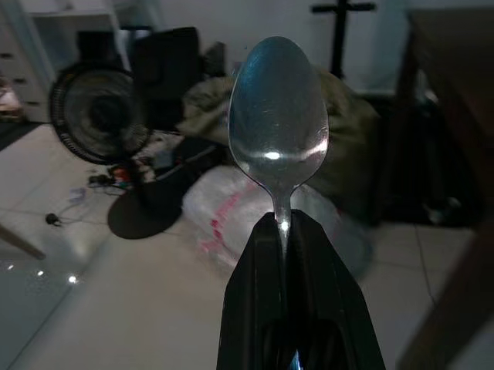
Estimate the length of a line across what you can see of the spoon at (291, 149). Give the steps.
Real span ≈ 3.7 cm
Edge pixels: (231, 149), (326, 149)
Apparent span = 326 − 231 = 95 px
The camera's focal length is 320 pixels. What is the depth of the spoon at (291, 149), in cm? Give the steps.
Distance = focal length × real span ÷ apparent span = 320 × 3.7 ÷ 95 = 12.5 cm
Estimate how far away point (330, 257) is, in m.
0.080
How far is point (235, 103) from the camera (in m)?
0.126
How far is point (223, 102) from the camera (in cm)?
106.2
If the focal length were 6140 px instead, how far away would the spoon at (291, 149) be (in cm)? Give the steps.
Distance = focal length × real span ÷ apparent span = 6140 × 3.7 ÷ 95 = 239.1 cm
